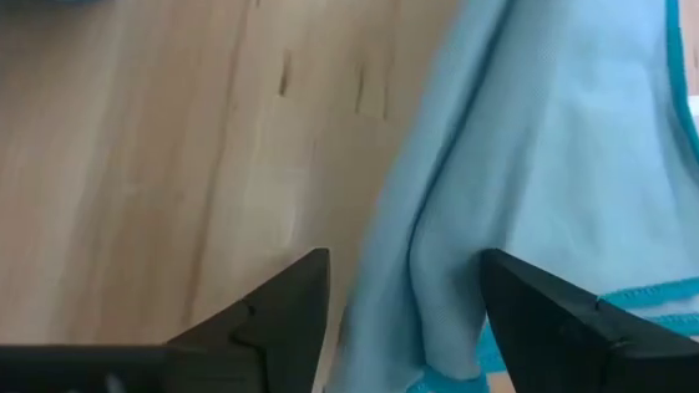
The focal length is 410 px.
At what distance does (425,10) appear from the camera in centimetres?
15.6

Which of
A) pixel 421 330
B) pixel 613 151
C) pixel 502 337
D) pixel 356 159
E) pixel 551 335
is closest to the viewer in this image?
pixel 551 335

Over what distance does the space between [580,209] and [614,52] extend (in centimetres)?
7.3

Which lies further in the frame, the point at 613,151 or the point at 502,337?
the point at 613,151

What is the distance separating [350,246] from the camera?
5.32 inches

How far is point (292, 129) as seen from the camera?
5.35 inches

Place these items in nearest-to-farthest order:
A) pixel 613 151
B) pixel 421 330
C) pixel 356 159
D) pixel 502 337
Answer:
pixel 502 337, pixel 421 330, pixel 356 159, pixel 613 151

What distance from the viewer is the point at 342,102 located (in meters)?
0.14

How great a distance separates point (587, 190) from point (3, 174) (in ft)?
0.64

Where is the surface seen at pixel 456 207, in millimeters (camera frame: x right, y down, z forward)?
(31, 3, 116)

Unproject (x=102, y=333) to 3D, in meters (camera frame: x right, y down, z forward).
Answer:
(-0.068, 0.038, 0.114)

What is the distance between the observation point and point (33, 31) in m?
0.12

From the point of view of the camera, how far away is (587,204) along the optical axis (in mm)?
157

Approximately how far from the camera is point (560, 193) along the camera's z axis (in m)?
0.15

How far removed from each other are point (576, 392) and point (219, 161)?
11.0cm

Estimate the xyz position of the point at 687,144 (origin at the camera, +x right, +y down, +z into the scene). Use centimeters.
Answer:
(15.4, -2.4, 17.5)

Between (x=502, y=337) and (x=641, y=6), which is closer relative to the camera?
(x=502, y=337)

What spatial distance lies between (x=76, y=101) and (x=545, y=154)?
160mm

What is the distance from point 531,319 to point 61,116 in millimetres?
134

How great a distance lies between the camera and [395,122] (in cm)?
14.6

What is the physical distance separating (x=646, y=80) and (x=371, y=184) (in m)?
0.14

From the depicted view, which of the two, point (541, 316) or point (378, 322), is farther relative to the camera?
point (378, 322)

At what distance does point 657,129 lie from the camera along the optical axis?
0.561 feet
